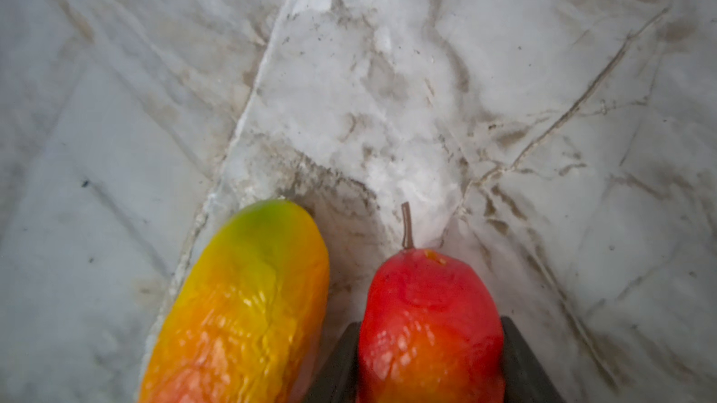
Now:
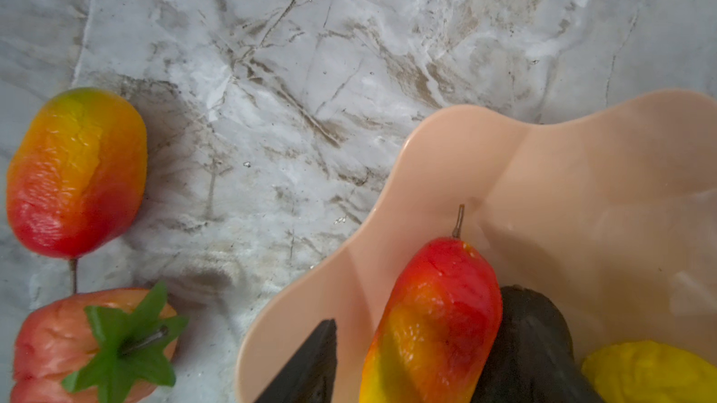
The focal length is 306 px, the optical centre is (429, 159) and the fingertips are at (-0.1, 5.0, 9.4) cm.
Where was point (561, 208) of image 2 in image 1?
out of view
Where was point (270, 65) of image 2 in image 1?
[523, 205]
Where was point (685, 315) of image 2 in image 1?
out of view
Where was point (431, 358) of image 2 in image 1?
out of view
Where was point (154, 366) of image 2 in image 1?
out of view
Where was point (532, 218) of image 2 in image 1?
out of view
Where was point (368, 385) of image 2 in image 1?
out of view
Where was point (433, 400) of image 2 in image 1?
out of view
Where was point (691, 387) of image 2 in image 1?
out of view
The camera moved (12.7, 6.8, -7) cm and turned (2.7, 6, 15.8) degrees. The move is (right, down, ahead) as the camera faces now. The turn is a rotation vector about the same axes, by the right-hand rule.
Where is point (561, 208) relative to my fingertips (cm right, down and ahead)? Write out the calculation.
In image 1: out of view, so can't triangulate
Depth by eye ≈ 14.6 cm
Right of the camera = (x - centre x) × depth / focal length = (561 - 429) × 14.6 / 306 = 6.3 cm
Down from the camera = (y - centre y) × depth / focal length = (208 - 159) × 14.6 / 306 = 2.3 cm
From the fingertips = (right, down, depth) - fingertips = (6.3, 2.3, 14.6) - (-0.1, 5.0, 9.4) = (6.4, -2.7, 5.2) cm
Between the fingers? no
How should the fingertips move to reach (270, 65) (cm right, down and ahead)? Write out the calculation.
In image 1: (523, 205)
Lens distortion: small
Without the rotation = (523, 205) rotated by (-2.7, -6, -15.8) degrees = (500, 196)
Disparity in x = 500 - 270 = 230 px
Pixels from centre = 500 - 429 = 71 px
Depth = (focal length × move right - pixels from centre × move ahead) / disparity = (306 × 12.7 - 71 × (-7)) / 230 = (3886.2 - (-497)) / 230 = 4383.2 / 230 = 19.1 cm
Right of the camera ≈ -9.9 cm
Down from the camera ≈ -5.5 cm
From the fingertips = (right, down, depth) - fingertips = (-9.9, -5.5, 19.1) - (-0.1, 5.0, 9.4) = (-9.8, -10.5, 9.7) cm
Between the fingers? no
